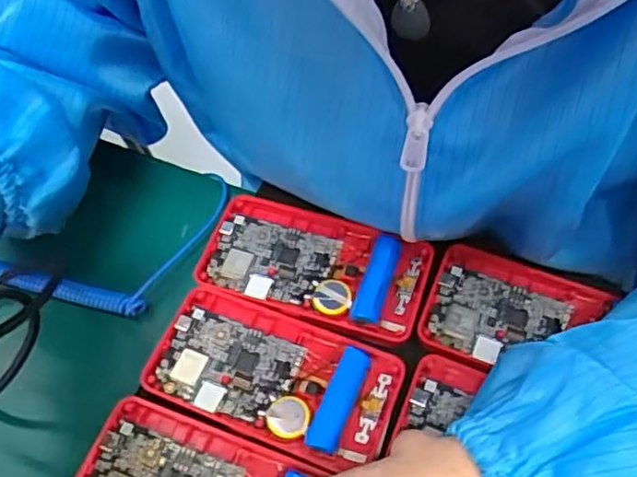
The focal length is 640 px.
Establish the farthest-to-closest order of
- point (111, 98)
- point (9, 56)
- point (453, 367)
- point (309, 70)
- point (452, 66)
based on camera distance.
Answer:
point (111, 98) > point (9, 56) > point (453, 367) > point (309, 70) > point (452, 66)

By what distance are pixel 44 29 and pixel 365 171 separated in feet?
0.649

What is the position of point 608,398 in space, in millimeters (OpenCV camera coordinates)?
(96, 53, 209)

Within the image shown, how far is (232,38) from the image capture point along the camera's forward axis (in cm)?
28.1

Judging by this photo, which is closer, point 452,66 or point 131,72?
point 452,66

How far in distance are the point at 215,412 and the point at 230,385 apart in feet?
0.050

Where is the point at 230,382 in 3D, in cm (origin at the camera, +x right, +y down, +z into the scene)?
(-4.3, 7.1, 31.5)

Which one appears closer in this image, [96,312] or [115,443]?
[115,443]

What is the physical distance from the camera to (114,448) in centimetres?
30.1

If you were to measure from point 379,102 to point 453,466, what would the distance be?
0.146m

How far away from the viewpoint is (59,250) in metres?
0.396

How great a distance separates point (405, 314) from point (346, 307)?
0.031 metres

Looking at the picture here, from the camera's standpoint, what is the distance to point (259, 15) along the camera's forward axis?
0.274 m

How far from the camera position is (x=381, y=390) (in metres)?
0.308

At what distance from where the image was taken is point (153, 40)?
1.182ft

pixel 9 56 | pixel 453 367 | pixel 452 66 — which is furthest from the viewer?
pixel 9 56

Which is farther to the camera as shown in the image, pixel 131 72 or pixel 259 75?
pixel 131 72

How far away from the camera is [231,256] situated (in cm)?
35.4

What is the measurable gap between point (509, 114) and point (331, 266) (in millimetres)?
135

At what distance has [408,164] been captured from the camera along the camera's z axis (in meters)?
0.277

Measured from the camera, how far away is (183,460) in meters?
0.295

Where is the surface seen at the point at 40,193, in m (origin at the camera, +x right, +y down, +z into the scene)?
(-0.143, -0.023, 0.327)

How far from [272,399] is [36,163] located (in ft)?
0.555
